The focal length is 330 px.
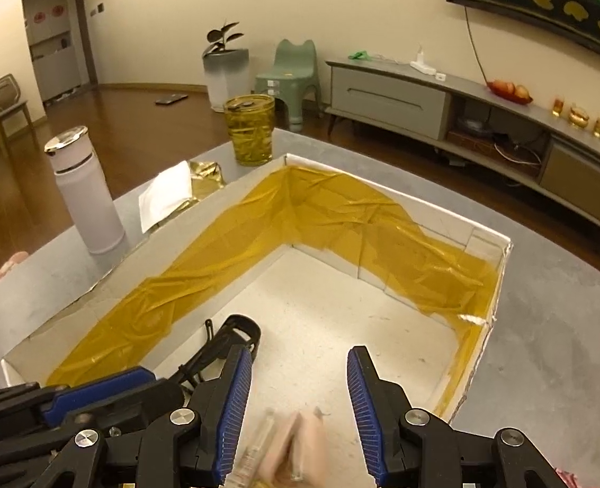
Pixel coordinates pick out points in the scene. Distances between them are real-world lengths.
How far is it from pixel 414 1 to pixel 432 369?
174.0 centimetres

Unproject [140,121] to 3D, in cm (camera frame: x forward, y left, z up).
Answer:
(225.8, 125.9, 99.2)

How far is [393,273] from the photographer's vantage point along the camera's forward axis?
30.1 centimetres

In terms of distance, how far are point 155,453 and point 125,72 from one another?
436.0cm

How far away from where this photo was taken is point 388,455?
0.06 meters

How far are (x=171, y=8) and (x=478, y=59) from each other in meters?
2.54

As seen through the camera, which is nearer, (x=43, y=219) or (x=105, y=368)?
(x=105, y=368)

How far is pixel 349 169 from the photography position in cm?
53.3

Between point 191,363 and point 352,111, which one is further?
point 352,111

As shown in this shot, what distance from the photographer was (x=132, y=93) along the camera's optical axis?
3.09 m

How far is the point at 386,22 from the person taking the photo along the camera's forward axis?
1418 millimetres

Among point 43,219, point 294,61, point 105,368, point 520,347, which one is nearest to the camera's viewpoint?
point 105,368

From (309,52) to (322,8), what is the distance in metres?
0.30

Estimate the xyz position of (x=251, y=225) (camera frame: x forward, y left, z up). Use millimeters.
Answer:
(304, 45, 17)

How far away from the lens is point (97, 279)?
35.1 centimetres

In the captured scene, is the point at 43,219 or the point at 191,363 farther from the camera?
the point at 43,219

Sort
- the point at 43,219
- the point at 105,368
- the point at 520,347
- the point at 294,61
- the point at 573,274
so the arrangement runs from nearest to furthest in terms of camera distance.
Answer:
the point at 105,368, the point at 520,347, the point at 573,274, the point at 43,219, the point at 294,61

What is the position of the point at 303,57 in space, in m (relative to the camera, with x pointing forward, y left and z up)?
(1.721, -0.021, 1.107)

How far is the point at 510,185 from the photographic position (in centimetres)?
136.3

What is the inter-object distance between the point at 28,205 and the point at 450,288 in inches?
89.53

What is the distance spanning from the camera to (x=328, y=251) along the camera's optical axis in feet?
1.12

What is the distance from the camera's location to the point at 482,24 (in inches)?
44.18

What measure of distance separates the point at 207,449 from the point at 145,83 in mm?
3961
